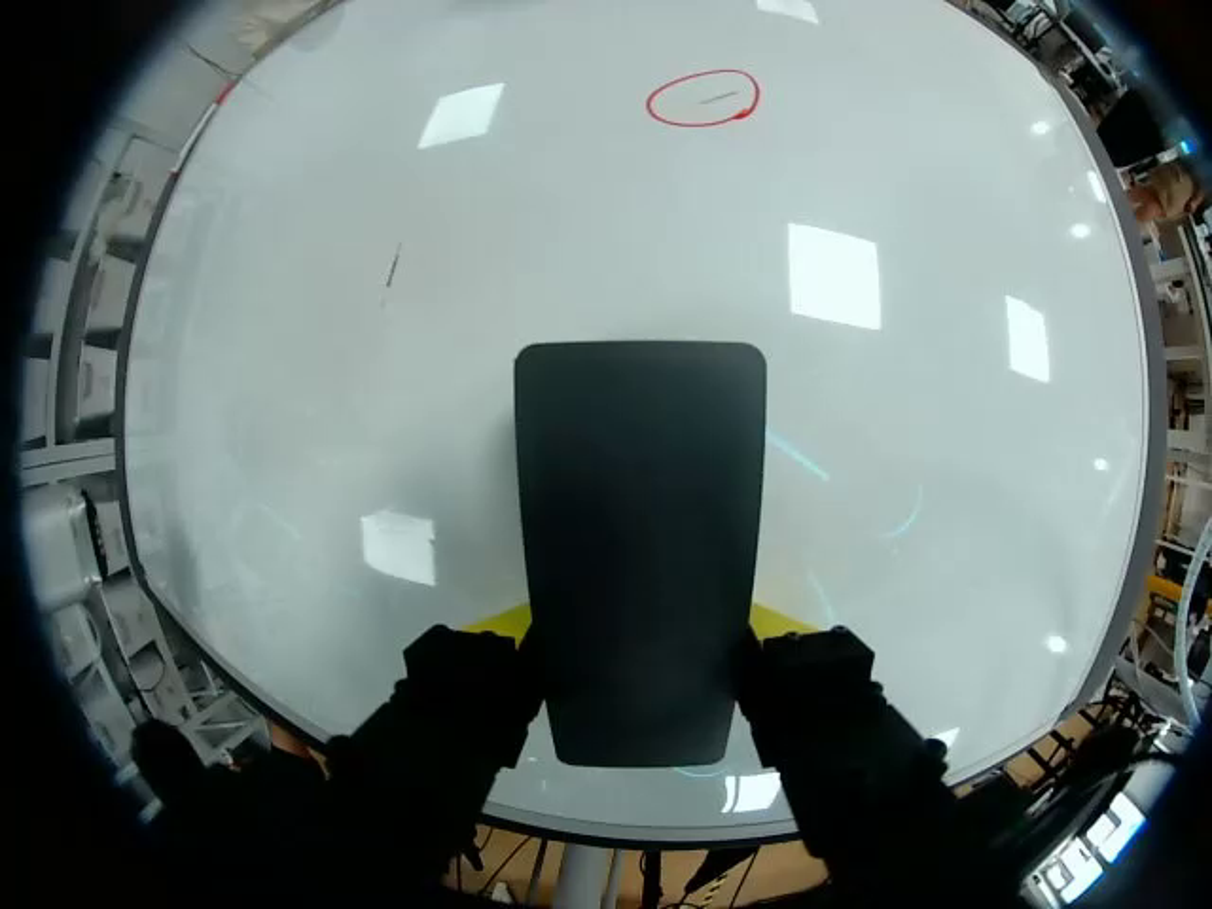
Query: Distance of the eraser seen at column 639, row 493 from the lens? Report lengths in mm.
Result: Approx. 77 mm
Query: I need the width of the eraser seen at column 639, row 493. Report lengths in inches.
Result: Approx. 1.9 in
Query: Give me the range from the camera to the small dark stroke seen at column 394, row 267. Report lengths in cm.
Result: Approx. 10.8 cm
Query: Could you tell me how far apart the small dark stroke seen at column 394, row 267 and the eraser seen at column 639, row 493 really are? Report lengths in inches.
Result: Approx. 4.5 in
